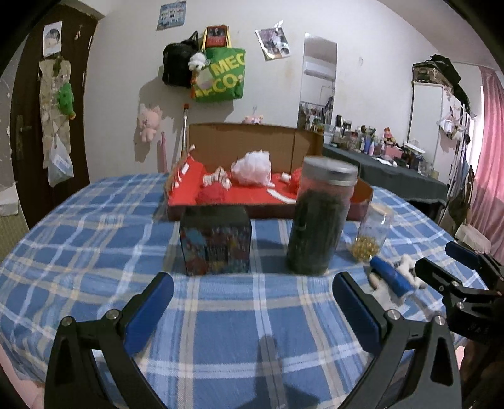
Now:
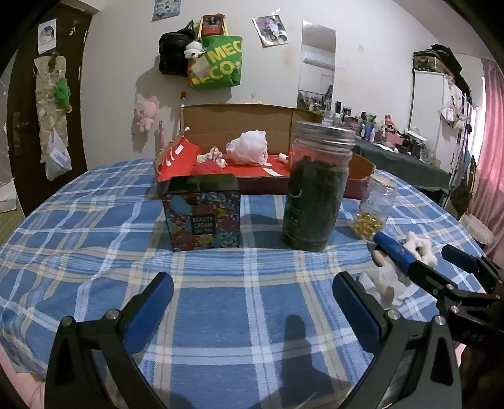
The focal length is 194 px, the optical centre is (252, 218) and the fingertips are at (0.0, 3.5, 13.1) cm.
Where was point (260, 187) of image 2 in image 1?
[266, 212]
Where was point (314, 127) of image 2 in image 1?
[319, 167]
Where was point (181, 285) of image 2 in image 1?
[197, 309]
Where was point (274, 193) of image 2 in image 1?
[278, 217]
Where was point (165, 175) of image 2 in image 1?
[174, 198]
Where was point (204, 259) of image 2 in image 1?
[217, 284]
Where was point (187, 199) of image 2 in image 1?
[202, 232]
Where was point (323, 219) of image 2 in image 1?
[324, 247]
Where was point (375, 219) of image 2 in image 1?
[371, 243]
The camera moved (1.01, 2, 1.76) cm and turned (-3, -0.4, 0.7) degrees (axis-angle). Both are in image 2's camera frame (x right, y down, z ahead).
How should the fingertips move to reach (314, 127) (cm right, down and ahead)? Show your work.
Match in image 1: (319, 167)
Lens distortion: too large to triangulate
Depth ≈ 13.7 cm
Right of the camera ≈ 5.0 cm
Down from the camera ≈ -7.3 cm
Offset = (right, down, depth) − fingertips = (5.0, -7.3, 13.7) − (0.0, 3.5, 13.1) = (5.0, -10.8, 0.6) cm
Between the fingers? no
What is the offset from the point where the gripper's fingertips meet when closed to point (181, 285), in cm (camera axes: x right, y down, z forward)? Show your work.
Match in image 1: (197, 309)
Lens distortion: noticeable, but triangulation still works here
With the camera's turn undone = (197, 309) rotated by (3, 0.4, -0.7) degrees = (201, 297)
Shift in x = 201 − 181 = 20 px
Pixels from centre = 201 − 252 = -51 px
Depth = (focal length × move right − pixels from centre × move ahead) ÷ shift = (194 × 1.01 − (-51) × 1.76) ÷ 20 = (195.94 − (-89.76)) ÷ 20 = 285.7 ÷ 20 = 14.3 cm
Right of the camera ≈ -5.7 cm
Down from the camera ≈ 5.4 cm
Offset = (right, down, depth) − fingertips = (-5.7, 5.4, 14.3) − (0.0, 3.5, 13.1) = (-5.7, 1.9, 1.2) cm
Between the fingers? no
